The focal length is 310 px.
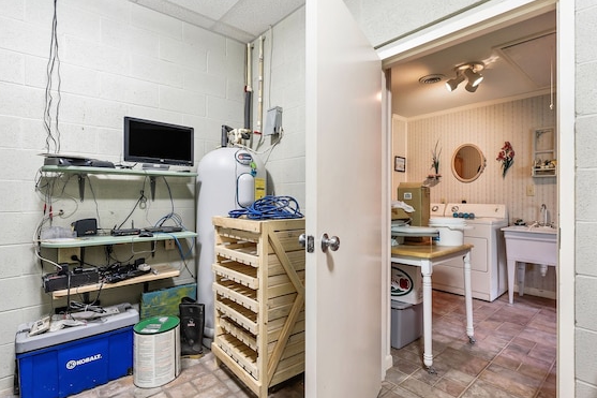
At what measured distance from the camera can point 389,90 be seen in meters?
2.05

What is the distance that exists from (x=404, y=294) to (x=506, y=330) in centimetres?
111

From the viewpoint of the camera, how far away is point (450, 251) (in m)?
2.24

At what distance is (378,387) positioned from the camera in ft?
5.88

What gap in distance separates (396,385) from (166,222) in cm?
207

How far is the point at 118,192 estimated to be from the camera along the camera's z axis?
2.35 m

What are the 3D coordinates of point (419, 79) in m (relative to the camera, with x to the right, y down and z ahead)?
(1.34, -1.30, 3.42)

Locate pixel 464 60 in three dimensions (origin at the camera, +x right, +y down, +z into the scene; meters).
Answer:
(1.56, -1.29, 2.91)

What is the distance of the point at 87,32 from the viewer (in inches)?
87.9

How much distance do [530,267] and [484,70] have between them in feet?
7.89

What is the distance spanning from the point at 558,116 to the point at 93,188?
2.73 m

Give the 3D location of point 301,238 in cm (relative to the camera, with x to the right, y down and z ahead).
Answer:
(1, 15, 119)

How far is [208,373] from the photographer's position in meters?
2.02

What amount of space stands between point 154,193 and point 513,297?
13.1 ft

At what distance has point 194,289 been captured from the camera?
2540 millimetres

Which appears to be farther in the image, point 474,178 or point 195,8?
point 474,178

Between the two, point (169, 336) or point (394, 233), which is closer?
point (169, 336)

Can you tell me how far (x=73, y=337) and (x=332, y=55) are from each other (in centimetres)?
209

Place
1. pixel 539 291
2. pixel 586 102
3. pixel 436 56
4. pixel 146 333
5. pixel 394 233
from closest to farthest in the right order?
pixel 586 102
pixel 146 333
pixel 394 233
pixel 436 56
pixel 539 291

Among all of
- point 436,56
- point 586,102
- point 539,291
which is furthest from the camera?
point 539,291

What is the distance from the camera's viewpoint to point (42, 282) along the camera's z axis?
2053 millimetres

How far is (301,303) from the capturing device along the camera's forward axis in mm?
1824

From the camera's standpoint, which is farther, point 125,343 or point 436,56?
point 436,56
